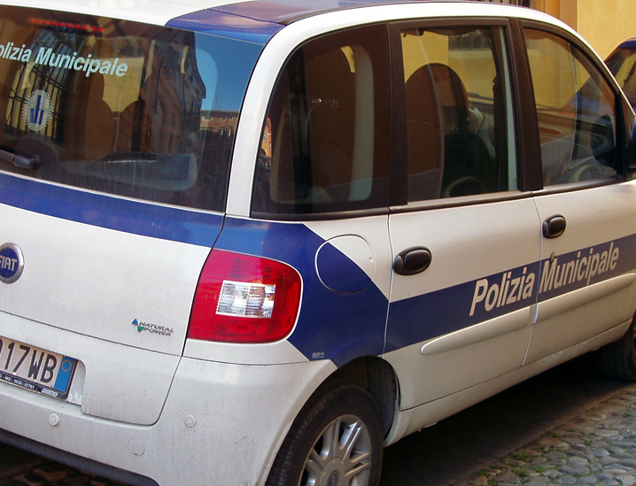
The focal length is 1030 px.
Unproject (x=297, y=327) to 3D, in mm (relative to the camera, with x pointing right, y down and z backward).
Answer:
(-61, 250, -3032)

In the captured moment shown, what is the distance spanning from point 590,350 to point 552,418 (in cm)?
38

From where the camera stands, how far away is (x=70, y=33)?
3306mm

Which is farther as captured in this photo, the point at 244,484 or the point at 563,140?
the point at 563,140

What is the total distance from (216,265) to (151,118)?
1.72 ft

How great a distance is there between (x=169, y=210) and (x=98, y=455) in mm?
766

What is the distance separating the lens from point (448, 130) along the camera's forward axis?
3.83m

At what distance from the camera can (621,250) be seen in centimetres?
486

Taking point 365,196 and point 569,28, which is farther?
point 569,28

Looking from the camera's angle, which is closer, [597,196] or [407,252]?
[407,252]

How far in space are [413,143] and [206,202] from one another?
898 mm

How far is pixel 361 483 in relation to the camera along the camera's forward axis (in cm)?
350

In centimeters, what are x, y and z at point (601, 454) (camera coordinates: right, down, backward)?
(124, 93, -456)

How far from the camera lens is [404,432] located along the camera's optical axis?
12.0 ft

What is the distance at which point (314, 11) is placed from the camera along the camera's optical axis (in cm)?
333

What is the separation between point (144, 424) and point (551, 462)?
2.13 metres

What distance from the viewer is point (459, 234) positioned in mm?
3687

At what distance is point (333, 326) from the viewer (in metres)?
3.15

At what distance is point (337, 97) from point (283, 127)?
298mm

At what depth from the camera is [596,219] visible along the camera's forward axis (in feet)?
15.0

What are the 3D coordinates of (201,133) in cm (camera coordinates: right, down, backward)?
(-35, -33, -305)
